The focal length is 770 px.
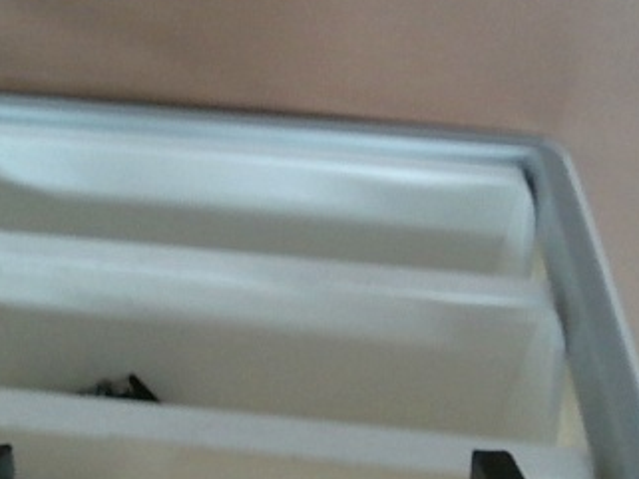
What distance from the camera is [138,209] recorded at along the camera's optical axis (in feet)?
1.09

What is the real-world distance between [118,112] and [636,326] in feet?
0.88

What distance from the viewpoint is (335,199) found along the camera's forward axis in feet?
1.06

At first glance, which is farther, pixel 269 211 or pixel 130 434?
pixel 269 211

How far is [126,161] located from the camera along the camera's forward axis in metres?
0.32

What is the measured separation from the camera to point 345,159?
31.3 cm

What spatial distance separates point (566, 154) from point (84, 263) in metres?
0.20

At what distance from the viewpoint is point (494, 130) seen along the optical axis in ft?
1.05

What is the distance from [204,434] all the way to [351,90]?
160 millimetres

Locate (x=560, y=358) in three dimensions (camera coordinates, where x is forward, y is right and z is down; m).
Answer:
(0.252, 0.077, 0.038)

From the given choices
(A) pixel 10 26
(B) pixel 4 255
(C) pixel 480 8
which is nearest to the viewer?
(B) pixel 4 255

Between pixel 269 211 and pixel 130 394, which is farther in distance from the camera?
pixel 269 211

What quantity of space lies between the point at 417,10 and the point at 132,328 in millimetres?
161

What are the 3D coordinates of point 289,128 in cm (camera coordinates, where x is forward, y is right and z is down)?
(31.7, -1.3, -4.6)

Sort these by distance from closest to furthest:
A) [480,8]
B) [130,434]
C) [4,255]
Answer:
[130,434]
[4,255]
[480,8]

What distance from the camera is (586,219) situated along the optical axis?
283 millimetres

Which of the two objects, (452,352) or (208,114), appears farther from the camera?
(208,114)

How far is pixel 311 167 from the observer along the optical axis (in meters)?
0.31

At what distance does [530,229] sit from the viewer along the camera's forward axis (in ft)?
1.00

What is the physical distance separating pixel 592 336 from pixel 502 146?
0.326 ft

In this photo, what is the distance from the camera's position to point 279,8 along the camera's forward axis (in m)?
0.29

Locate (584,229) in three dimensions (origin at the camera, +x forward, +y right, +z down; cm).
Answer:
(27.8, 9.4, -0.4)

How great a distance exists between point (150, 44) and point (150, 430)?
0.540 ft
